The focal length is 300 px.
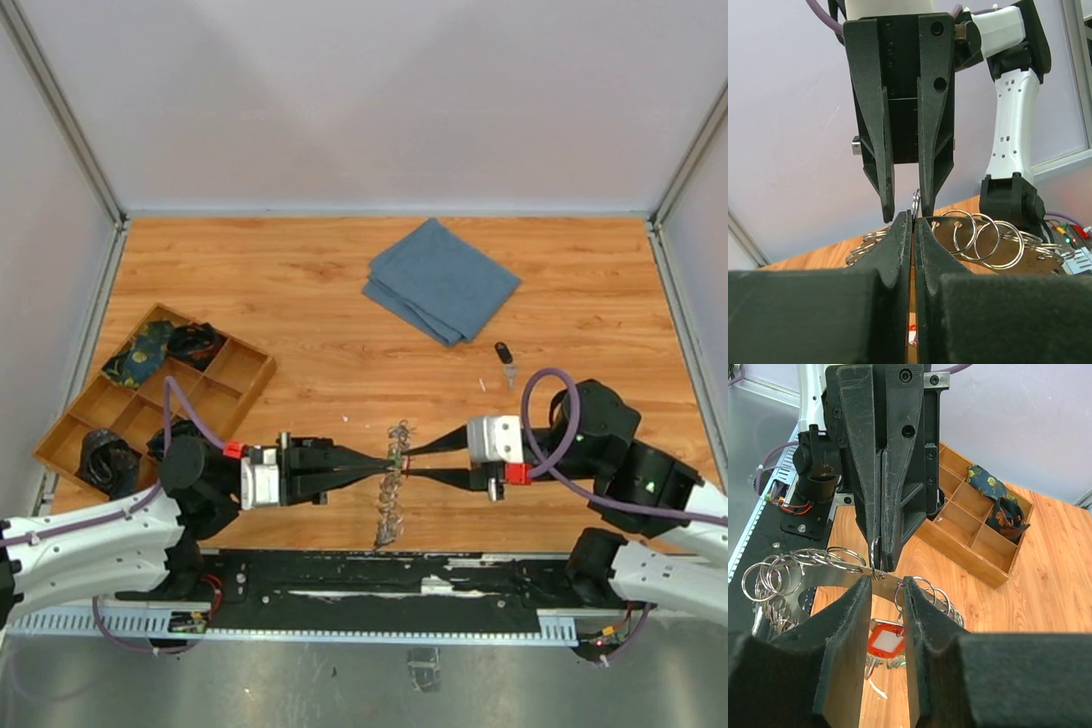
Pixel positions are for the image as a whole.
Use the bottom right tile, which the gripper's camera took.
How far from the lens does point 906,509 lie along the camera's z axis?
208 millimetres

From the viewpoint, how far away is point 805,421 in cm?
41.0

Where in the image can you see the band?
(822,577)

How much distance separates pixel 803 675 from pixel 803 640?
0.02 m

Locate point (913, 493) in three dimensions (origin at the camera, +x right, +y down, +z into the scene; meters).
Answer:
(0.002, -0.034, 0.194)

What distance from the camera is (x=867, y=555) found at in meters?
0.52

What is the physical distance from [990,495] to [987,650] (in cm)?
64.0

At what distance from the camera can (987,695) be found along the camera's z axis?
30 millimetres

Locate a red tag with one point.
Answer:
(884, 642)

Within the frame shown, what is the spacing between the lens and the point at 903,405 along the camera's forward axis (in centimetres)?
17.1

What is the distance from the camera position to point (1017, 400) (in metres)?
0.69

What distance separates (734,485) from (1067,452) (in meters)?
0.80

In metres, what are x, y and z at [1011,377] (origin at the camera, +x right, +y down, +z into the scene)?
(0.225, -0.375, 0.655)

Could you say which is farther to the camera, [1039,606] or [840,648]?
[1039,606]

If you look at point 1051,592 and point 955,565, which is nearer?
point 955,565

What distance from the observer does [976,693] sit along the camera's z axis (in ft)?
0.10

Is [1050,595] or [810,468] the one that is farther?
[1050,595]

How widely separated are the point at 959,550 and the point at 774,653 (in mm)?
527

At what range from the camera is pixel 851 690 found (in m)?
0.09
